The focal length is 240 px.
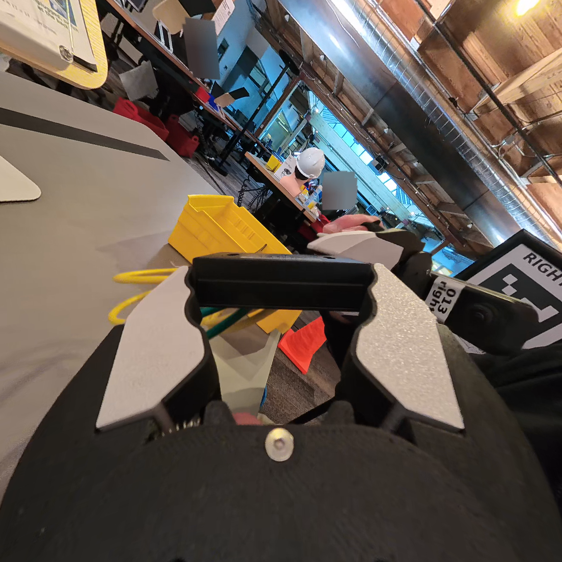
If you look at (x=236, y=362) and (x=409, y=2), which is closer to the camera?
(x=236, y=362)

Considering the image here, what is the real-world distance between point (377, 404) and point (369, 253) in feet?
0.45

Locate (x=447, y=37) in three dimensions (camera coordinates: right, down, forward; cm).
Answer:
(180.0, -262.9, 254.1)

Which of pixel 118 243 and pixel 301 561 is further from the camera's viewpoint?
pixel 118 243

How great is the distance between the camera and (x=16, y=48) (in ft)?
0.71

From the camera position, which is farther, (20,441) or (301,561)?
(20,441)

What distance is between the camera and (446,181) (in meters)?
3.95

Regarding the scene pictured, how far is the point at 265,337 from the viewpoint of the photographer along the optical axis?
1.516 ft

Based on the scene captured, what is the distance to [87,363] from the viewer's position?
0.230ft

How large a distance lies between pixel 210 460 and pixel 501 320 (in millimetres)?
218

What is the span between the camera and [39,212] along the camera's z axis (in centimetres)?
30.4

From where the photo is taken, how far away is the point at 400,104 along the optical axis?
142.86 inches

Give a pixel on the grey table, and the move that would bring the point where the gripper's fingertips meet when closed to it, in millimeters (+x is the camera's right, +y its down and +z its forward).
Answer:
(76,243), offset (-270, -39, 168)

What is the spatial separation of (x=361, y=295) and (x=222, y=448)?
88mm

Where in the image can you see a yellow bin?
(225, 228)

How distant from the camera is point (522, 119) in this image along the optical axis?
10.568 ft

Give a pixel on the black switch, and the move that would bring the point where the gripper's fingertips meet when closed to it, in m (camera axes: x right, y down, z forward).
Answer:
[279,273], offset (-0.001, 0.007, -0.033)

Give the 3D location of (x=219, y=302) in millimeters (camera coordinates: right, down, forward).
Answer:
(-30, 10, 114)

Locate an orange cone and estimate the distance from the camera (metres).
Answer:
(304,343), 1.720 metres

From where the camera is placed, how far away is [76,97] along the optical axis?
2.14 m

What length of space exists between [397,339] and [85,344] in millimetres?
289
